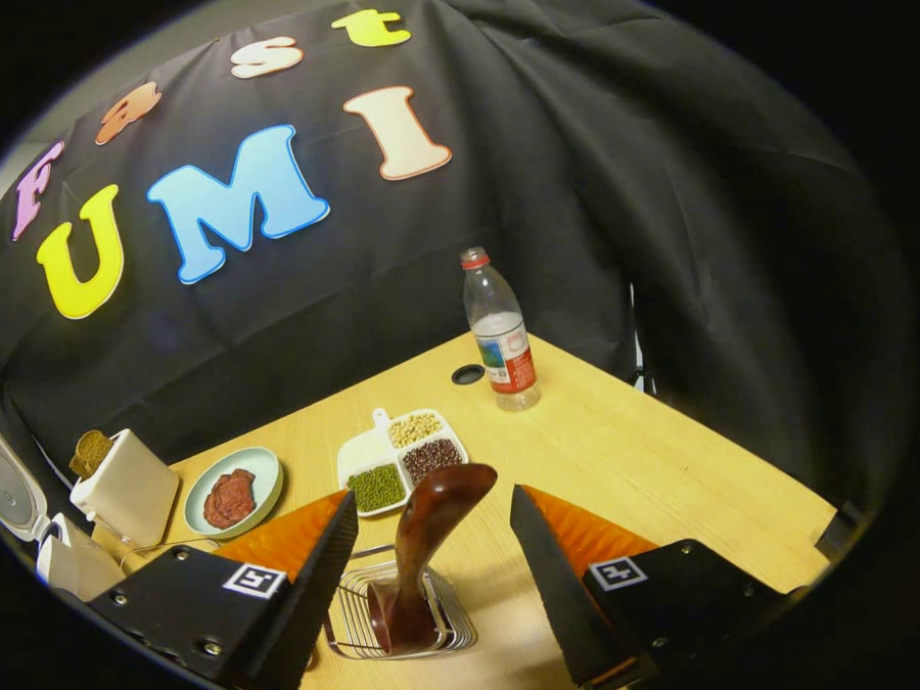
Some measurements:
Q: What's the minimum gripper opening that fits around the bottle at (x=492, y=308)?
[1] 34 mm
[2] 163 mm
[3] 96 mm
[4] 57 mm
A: [4] 57 mm
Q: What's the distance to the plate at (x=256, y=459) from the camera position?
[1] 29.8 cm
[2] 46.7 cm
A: [2] 46.7 cm
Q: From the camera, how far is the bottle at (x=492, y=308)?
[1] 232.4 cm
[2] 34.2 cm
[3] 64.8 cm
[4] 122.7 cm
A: [2] 34.2 cm
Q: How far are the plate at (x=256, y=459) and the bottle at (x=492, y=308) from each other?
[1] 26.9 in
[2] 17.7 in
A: [2] 17.7 in
